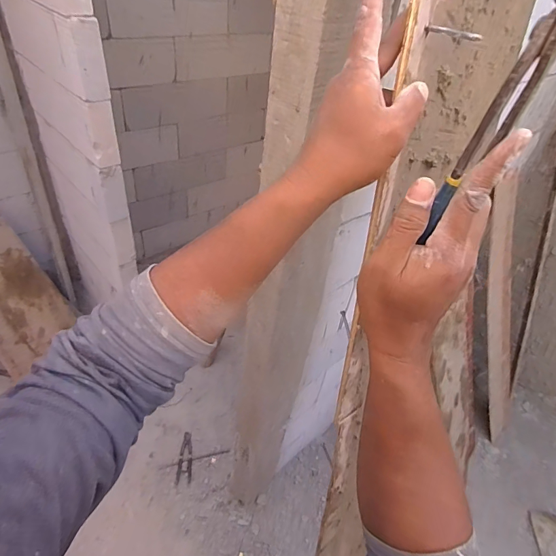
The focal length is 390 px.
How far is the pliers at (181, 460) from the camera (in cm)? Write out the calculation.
Edge pixels: (185, 431), (178, 484)
Real span across the line of sight ≈ 22.5 cm
Span in pixels = sqrt((185 - 178)^2 + (484 - 431)^2) = 53 px
Distance = focal length * real span / span in pixels = 390 * 22.5 / 53 = 165.6 cm
